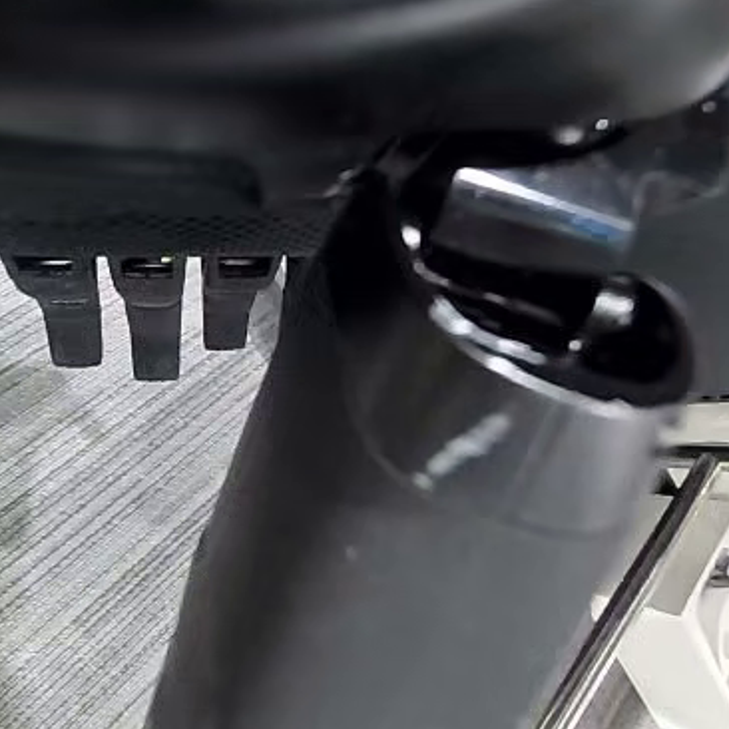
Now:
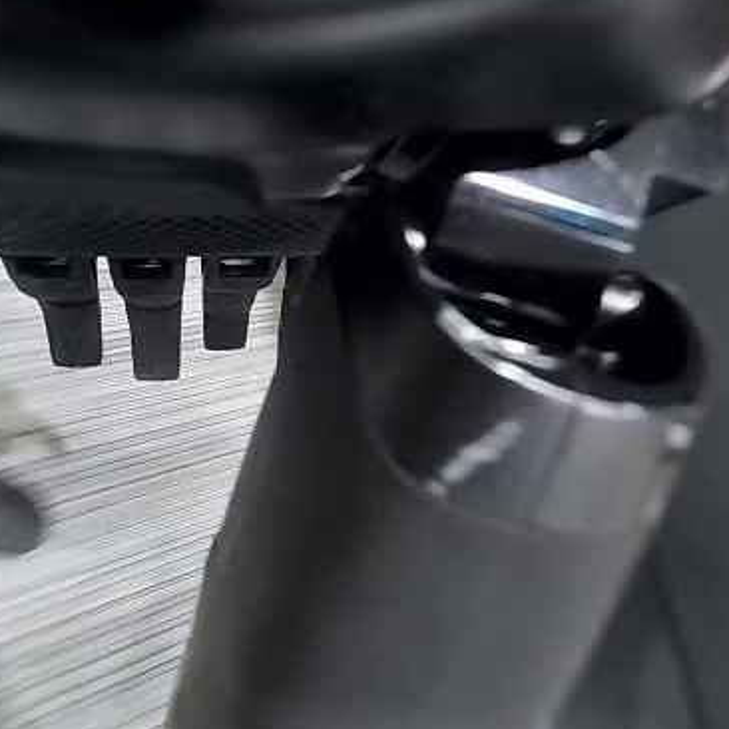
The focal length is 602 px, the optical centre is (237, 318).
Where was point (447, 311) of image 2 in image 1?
moved
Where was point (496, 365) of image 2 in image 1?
moved
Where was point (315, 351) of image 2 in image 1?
on the gripper
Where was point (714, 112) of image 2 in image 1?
on the gripper
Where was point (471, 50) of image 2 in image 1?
on the gripper
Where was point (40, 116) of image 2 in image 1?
on the gripper
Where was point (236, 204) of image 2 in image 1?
on the gripper
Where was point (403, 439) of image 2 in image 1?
on the gripper
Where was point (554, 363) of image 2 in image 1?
on the gripper
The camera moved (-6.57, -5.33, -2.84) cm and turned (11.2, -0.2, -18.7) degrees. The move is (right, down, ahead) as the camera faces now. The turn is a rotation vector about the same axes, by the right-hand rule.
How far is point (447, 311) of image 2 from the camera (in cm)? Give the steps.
In image 1: it moved, so can't triangulate
Estimated depth: about 7.5 cm
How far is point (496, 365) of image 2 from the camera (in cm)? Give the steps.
In image 1: it moved, so can't triangulate
Estimated depth: about 7.2 cm
